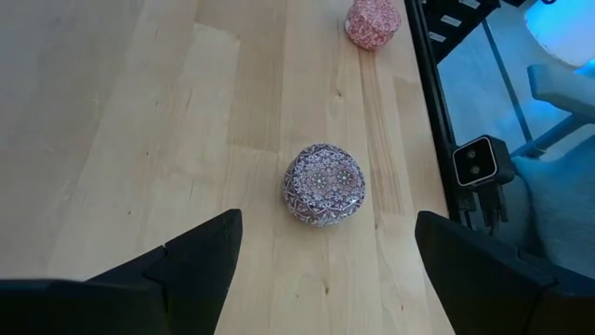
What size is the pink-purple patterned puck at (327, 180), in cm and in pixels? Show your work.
Real size ≈ 6.7 cm
Edge pixels: (294, 214), (351, 157)
Apparent size = √((351 − 294)² + (214 − 157)²) = 81 px
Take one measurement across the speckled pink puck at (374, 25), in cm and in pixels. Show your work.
Real size ≈ 6.5 cm
Edge pixels: (345, 25), (400, 25)
Apparent size = 400 − 345 = 55 px
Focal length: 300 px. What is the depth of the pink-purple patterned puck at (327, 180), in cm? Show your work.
Depth = focal length × real size / apparent size = 300 × 6.7 / 81 = 24.8 cm
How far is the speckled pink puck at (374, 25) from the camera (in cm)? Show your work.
Depth = focal length × real size / apparent size = 300 × 6.5 / 55 = 35.5 cm
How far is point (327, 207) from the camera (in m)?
0.225
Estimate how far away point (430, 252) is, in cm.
9.6
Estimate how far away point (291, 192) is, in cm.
23.2
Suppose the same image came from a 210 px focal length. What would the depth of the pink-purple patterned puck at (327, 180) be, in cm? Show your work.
Depth = focal length × real size / apparent size = 210 × 6.7 / 81 = 17.4 cm
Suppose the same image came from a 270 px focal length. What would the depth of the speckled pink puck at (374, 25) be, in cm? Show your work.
Depth = focal length × real size / apparent size = 270 × 6.5 / 55 = 31.9 cm
